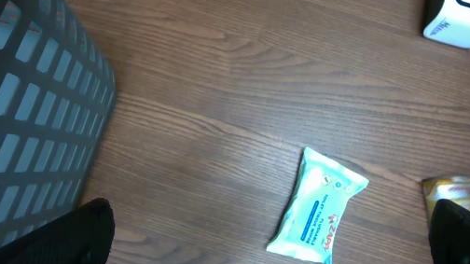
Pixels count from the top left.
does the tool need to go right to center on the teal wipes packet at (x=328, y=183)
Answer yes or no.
yes

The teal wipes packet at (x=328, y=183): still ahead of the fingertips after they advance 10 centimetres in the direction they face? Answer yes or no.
yes

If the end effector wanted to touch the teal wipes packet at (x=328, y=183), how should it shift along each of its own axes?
7.5 centimetres right; 17.4 centimetres down; 22.4 centimetres forward

